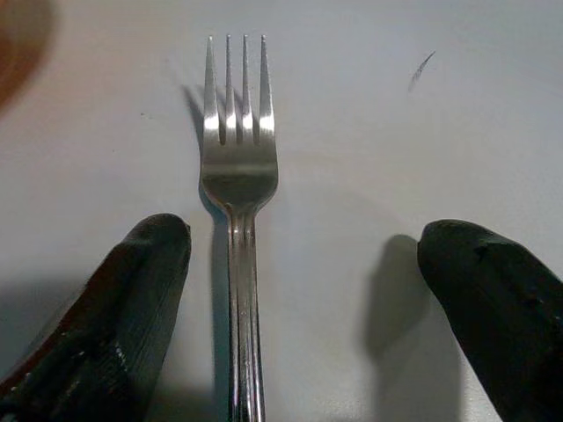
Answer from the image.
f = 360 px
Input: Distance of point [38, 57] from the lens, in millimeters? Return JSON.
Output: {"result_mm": 135}
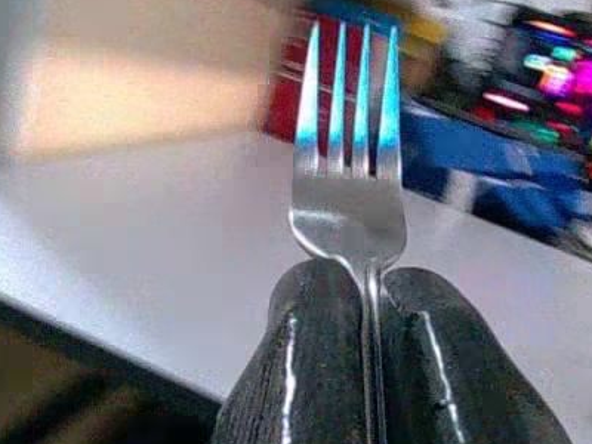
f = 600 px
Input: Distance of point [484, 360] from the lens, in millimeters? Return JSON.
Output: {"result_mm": 66}
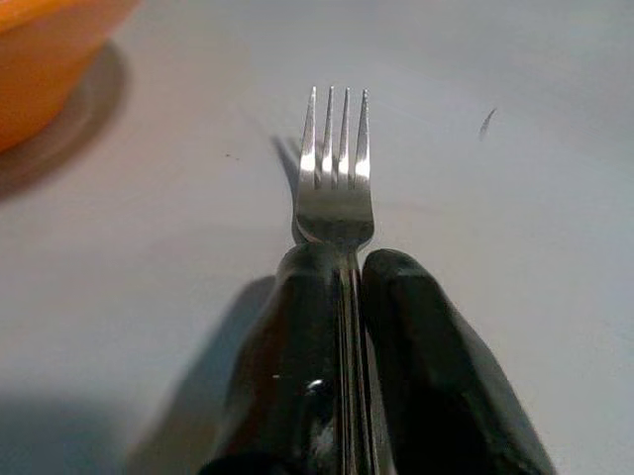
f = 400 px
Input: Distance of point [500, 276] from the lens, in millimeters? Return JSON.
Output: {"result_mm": 122}
